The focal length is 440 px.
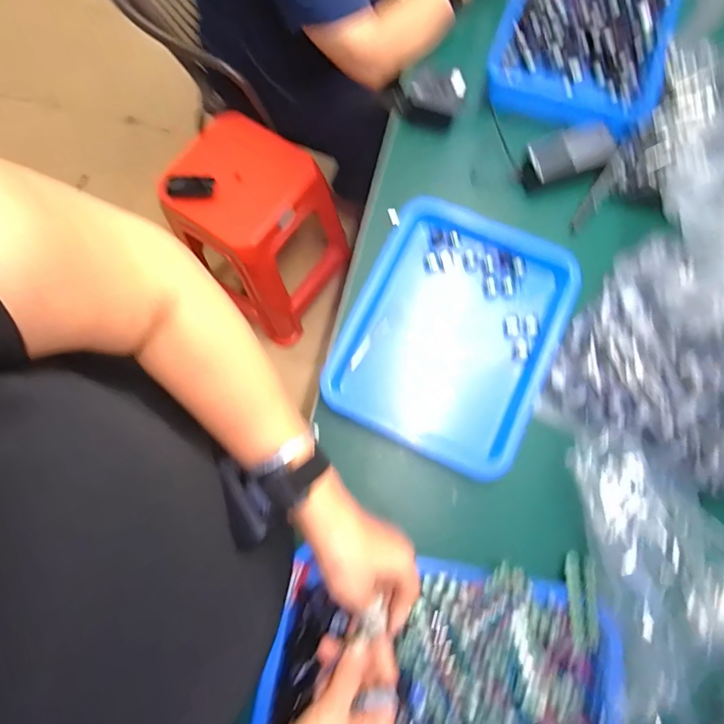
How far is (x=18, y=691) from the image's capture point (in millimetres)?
248

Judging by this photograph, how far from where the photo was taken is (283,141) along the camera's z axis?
1.009 meters

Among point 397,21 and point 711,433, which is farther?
point 397,21

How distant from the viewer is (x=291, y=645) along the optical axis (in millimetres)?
499

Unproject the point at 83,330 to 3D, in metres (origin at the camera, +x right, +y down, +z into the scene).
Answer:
(-0.147, -0.017, 0.234)

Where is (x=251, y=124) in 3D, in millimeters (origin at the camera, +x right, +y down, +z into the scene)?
(-257, -552, 1028)

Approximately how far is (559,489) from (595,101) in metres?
0.591

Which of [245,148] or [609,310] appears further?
[245,148]

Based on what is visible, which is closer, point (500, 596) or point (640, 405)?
point (500, 596)

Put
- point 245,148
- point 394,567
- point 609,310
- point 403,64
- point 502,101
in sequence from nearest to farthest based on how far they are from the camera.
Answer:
1. point 394,567
2. point 609,310
3. point 502,101
4. point 403,64
5. point 245,148

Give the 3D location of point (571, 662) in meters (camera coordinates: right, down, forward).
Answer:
(0.225, 0.322, 0.475)

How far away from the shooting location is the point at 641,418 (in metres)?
0.511

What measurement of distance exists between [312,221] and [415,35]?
752 mm

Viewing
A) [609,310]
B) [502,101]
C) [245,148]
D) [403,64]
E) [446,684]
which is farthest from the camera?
[245,148]

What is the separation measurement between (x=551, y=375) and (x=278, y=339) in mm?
963

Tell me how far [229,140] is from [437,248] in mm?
649

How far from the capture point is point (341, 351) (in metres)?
0.581

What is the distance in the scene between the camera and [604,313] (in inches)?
21.82

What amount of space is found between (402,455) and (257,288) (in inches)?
26.23

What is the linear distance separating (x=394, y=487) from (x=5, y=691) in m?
0.439

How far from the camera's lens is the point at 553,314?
1.982 ft

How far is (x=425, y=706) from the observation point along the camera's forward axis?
442 mm

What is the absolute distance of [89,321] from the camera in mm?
231
